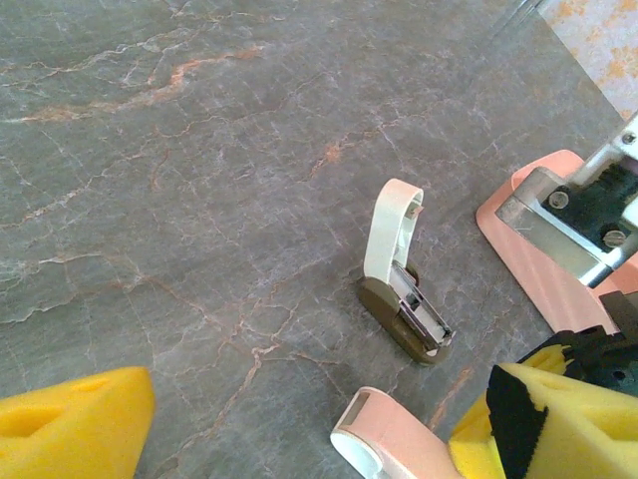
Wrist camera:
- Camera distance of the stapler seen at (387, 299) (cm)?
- 21.4 cm
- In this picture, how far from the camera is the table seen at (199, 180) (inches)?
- 8.8 in
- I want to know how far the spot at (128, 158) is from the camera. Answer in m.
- 0.210 m
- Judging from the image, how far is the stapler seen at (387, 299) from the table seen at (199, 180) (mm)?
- 124 mm
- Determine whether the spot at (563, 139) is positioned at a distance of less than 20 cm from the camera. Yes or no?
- no
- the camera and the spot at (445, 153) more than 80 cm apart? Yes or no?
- no
